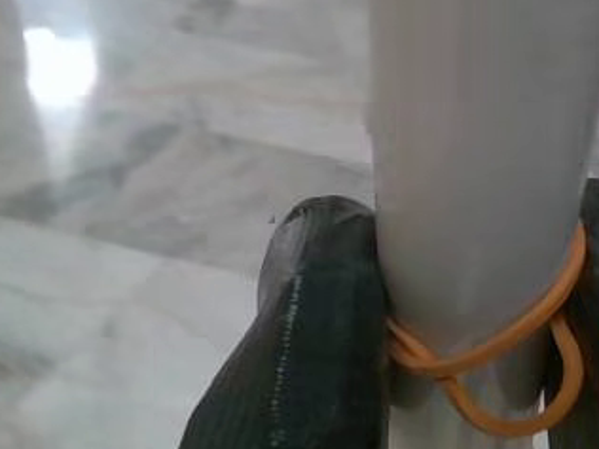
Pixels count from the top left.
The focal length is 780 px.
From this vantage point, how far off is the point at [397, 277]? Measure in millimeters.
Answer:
Roughly 75 millimeters from the viewpoint.
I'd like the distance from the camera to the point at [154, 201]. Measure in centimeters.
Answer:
Around 119.0 centimeters.
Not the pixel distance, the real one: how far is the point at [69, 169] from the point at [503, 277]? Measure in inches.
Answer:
I'd say 48.2 inches.
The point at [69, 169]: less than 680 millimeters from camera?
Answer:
No
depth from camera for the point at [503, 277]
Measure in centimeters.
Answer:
It's about 7.0 centimeters away.
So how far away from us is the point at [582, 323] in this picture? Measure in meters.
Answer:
Close to 0.068 meters.
